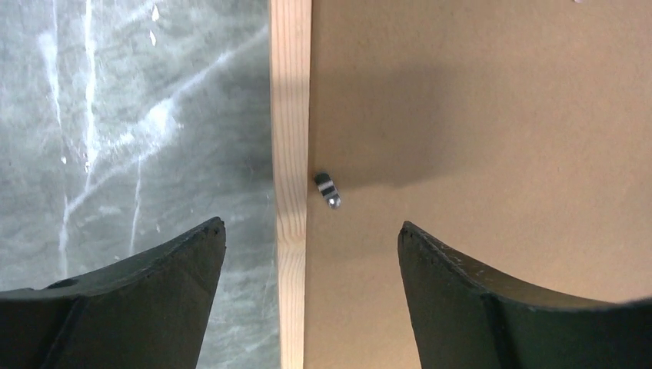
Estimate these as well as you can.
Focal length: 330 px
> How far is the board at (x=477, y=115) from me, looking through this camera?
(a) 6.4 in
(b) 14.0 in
(a)
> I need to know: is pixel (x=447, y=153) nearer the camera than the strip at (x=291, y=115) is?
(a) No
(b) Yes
(a)
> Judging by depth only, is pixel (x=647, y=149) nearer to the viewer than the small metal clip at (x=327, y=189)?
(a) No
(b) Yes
(a)
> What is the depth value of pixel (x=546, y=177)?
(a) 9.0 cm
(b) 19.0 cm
(b)
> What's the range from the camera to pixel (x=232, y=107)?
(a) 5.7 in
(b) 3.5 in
(a)
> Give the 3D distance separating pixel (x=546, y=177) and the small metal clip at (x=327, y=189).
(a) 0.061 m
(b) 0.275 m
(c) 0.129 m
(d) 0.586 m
(c)
